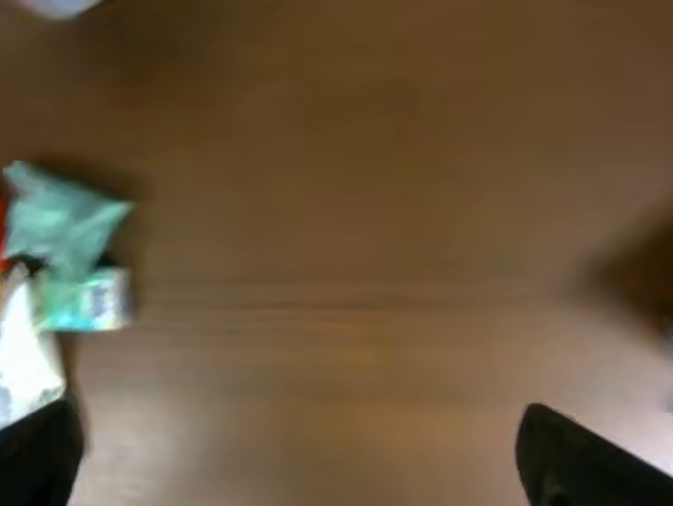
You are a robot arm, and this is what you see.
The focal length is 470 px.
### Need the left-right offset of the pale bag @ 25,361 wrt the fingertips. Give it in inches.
Best guess: 10 in left.

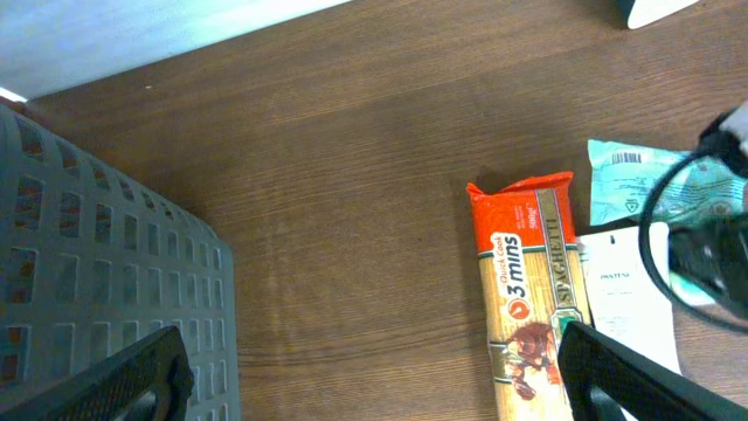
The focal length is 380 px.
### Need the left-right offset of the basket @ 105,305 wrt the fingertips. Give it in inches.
Best guess: 6 in left.

